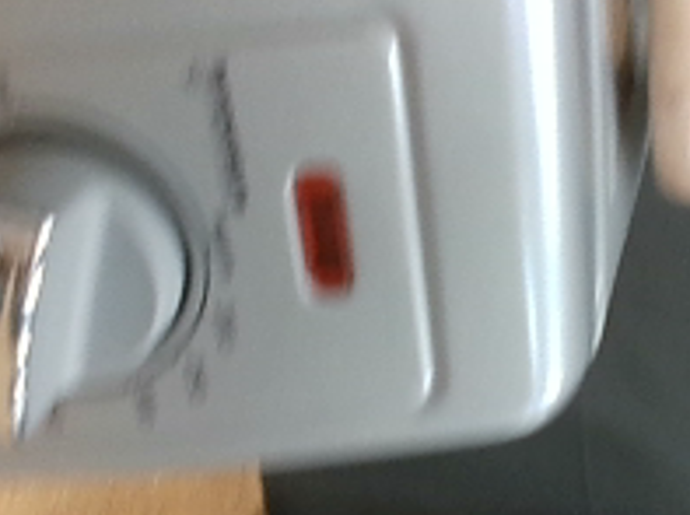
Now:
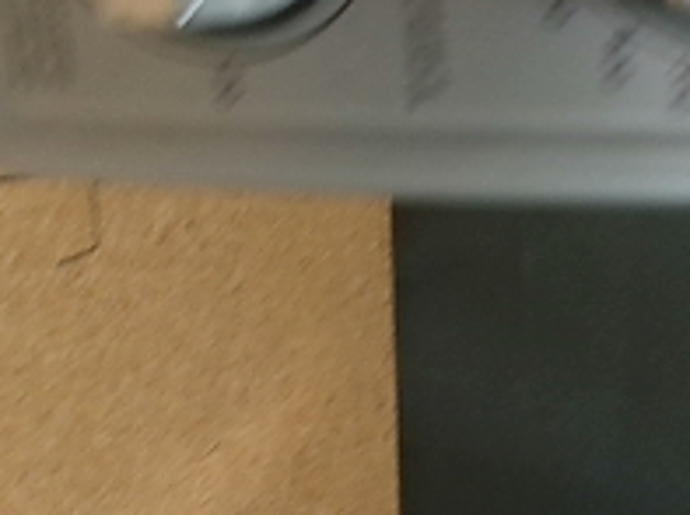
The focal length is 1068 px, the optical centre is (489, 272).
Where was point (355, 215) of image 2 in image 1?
hidden
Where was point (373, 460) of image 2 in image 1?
hidden
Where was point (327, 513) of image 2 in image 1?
[164, 479]
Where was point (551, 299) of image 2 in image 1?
hidden
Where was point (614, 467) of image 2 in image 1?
hidden
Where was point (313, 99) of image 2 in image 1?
out of view
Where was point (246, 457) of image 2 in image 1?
hidden
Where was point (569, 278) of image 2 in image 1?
hidden
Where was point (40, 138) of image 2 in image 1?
out of view
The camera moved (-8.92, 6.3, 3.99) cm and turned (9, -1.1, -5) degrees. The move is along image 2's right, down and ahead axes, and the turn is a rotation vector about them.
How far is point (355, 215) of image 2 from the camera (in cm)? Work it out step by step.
Match in image 1: hidden, so can't triangulate
Depth by eye ≈ 47.1 cm
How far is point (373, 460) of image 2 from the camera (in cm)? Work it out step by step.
Match in image 1: hidden, so can't triangulate
Depth by eye ≈ 51.1 cm
